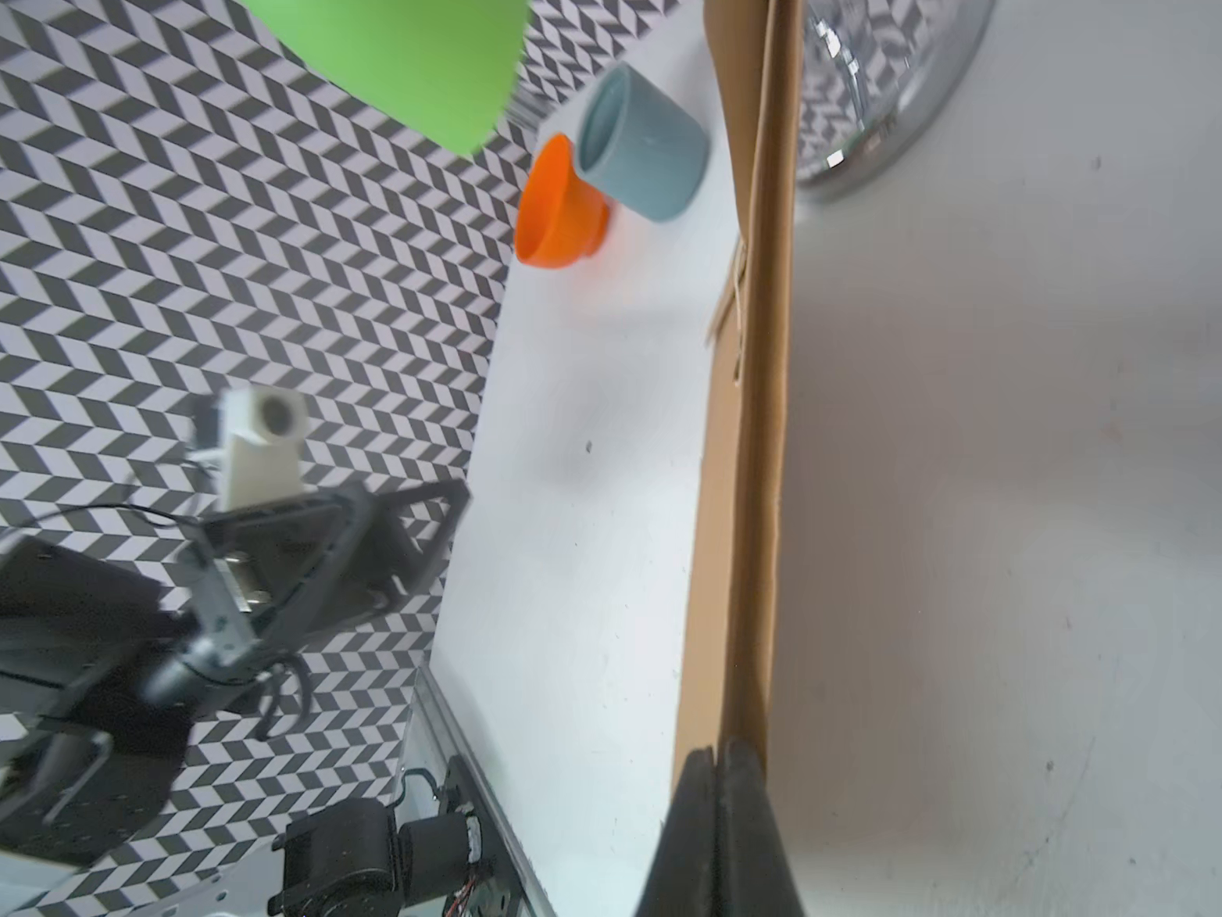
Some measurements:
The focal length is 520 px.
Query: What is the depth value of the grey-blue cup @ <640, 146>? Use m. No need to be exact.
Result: 0.35 m
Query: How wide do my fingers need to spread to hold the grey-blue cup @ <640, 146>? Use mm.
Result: 93 mm
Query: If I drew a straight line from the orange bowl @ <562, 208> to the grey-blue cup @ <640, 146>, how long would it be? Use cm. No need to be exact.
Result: 11 cm
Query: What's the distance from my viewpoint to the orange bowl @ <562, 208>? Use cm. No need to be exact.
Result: 44 cm
